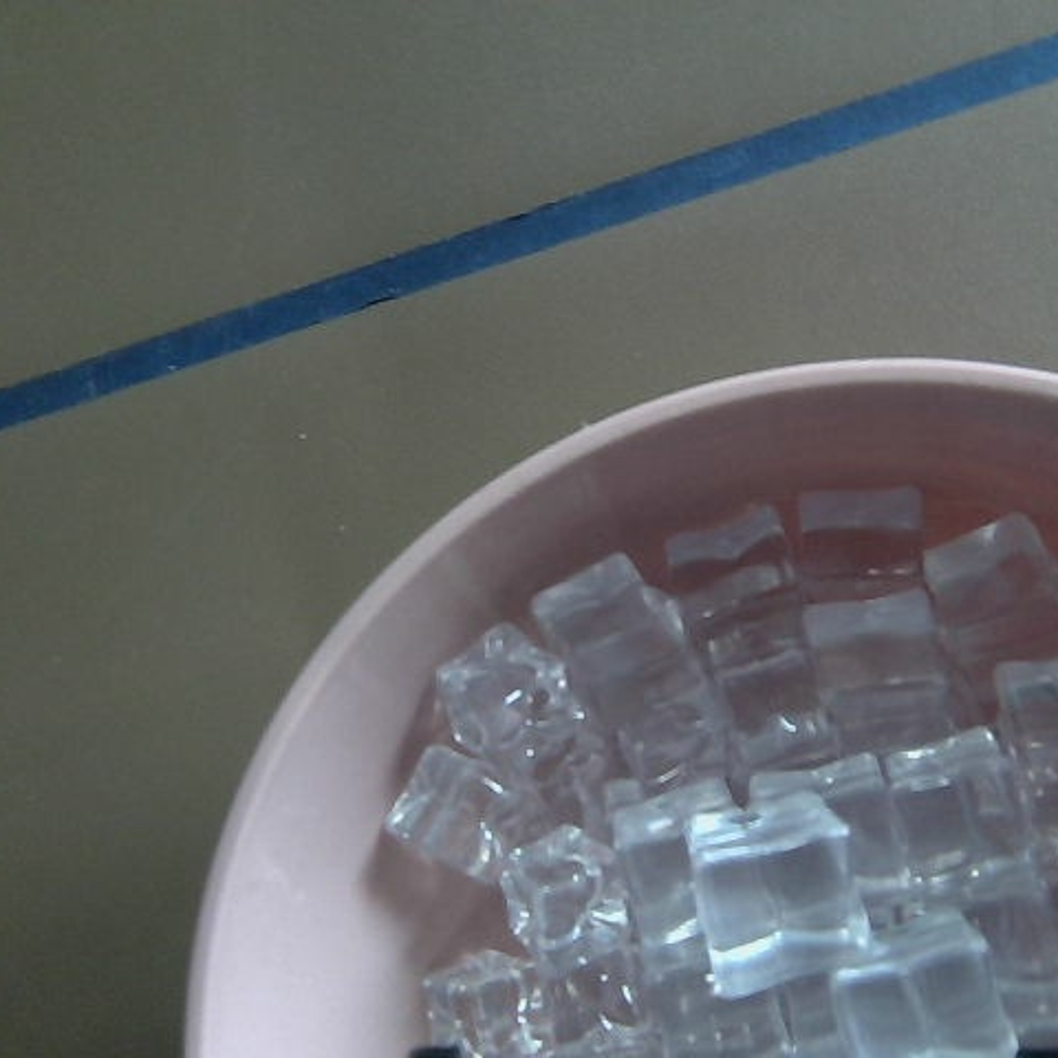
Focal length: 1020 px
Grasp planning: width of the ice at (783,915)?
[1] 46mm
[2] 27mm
[2] 27mm

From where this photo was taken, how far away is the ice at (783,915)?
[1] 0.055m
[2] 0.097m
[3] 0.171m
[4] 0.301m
[3] 0.171m

